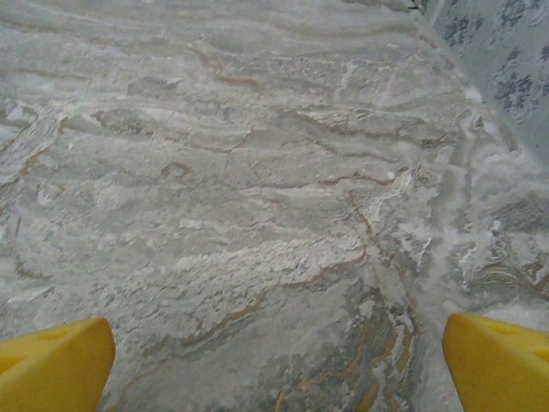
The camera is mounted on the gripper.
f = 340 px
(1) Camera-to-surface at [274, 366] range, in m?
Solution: About 0.131 meters
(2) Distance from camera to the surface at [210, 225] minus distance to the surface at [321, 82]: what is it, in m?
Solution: About -0.081 meters
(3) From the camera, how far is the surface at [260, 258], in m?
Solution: About 0.158 meters
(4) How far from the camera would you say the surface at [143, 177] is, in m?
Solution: About 0.178 meters
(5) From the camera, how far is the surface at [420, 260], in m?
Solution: About 0.167 meters
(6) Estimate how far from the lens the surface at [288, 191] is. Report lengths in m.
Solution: About 0.183 meters
